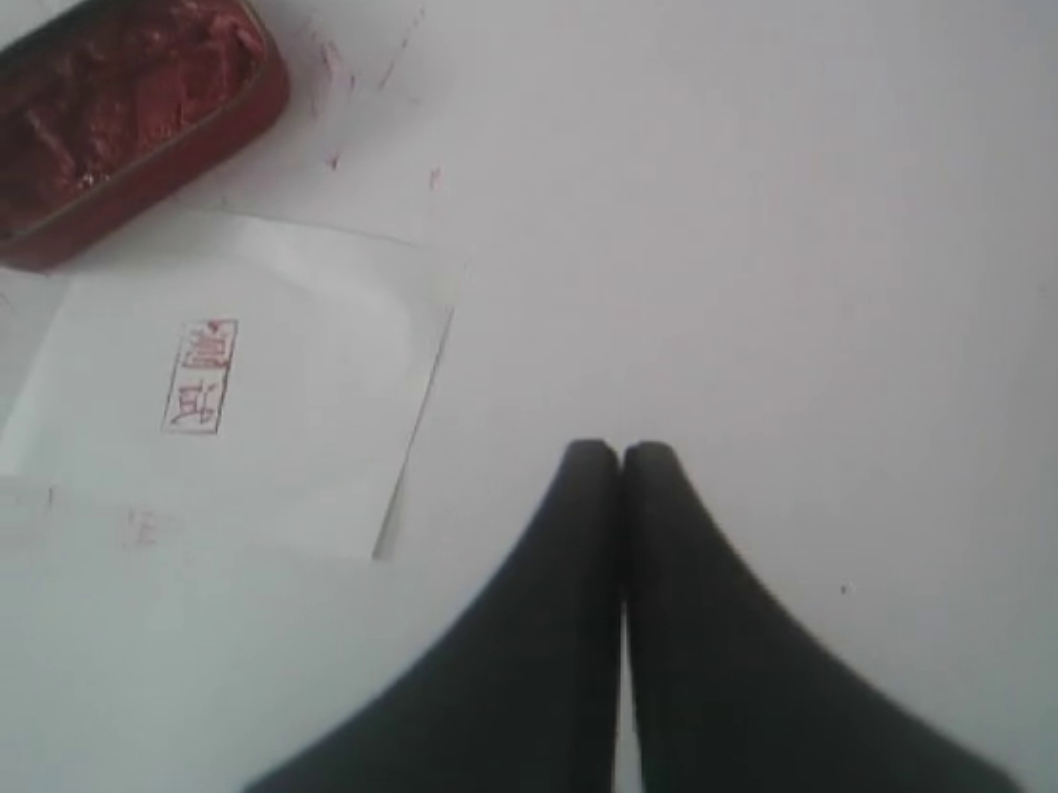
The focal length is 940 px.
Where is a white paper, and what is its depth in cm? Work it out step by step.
Position in the image: (232, 373)
Endpoints: (183, 521), (269, 221)
Size in the image = sqrt((269 - 183)^2 + (521 - 221)^2) = 312 px
True size: about 10.6 cm
Distance = focal length * true size / size in the image = 940 * 10.6 / 312 = 31.9 cm
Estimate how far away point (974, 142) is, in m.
0.319
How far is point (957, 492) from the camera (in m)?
0.277
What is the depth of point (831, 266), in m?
0.308
